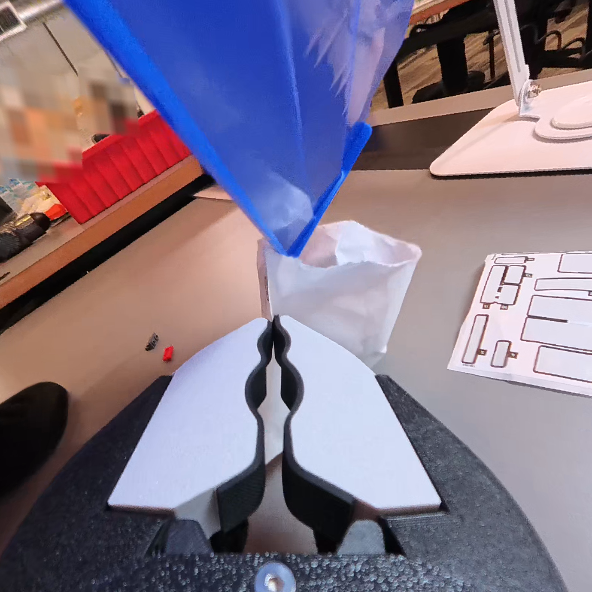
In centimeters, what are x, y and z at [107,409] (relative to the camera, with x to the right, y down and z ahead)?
(-16.6, 10.1, 27.9)

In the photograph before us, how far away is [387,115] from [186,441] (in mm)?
649

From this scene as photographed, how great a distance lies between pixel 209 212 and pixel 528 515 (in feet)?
1.943

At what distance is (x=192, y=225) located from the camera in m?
0.608

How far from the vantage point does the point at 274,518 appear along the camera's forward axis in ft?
0.506

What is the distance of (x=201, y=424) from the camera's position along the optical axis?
7.6 centimetres

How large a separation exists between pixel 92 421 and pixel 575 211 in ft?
1.289

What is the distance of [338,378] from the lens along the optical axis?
9.4cm

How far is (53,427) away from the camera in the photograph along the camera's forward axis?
0.269 m

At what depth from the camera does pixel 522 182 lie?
0.303 m

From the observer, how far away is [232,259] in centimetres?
42.2

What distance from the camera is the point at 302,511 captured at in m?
0.068

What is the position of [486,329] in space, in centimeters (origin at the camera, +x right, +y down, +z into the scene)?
(10.1, 2.1, 19.4)

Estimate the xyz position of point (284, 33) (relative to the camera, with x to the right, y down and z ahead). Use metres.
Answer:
(-0.003, -0.049, 0.074)

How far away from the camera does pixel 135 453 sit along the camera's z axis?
0.067m
